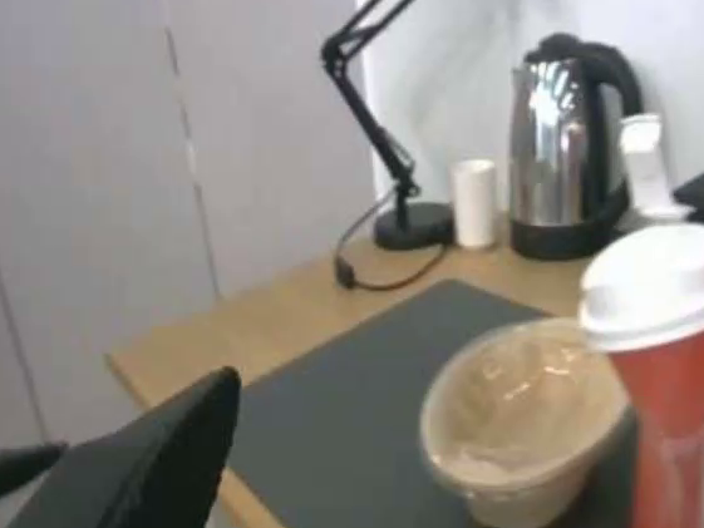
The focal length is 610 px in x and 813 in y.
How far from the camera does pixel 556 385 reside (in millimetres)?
525

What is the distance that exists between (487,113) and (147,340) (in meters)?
0.667

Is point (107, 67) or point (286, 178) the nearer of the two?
point (107, 67)

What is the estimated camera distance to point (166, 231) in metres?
1.415

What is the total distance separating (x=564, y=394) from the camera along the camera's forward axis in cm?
51.8

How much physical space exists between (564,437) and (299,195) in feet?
3.565

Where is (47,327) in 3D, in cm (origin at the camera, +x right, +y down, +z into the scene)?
(-63.1, 10.4, 136.5)

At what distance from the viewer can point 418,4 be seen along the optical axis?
124.3 centimetres

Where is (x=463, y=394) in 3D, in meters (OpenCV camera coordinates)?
(0.095, 0.083, 0.503)

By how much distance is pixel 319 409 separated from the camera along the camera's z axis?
0.652 meters

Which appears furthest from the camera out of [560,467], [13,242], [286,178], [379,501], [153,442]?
[286,178]

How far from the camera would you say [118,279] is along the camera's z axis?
1.398m

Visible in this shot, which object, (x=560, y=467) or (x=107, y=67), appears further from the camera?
(x=107, y=67)

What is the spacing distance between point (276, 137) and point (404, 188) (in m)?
0.492

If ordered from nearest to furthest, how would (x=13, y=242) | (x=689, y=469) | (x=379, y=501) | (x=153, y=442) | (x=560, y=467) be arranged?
(x=153, y=442), (x=689, y=469), (x=560, y=467), (x=379, y=501), (x=13, y=242)

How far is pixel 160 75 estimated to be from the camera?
1.359 metres

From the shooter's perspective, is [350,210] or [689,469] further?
[350,210]

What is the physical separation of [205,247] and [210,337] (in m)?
0.617

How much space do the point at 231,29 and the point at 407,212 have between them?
571 mm

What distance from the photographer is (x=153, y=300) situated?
1.432m

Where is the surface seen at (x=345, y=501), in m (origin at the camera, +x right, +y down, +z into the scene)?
(-0.004, 0.154, 0.525)

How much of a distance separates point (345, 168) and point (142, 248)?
0.485 metres

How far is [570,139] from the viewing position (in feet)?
2.761
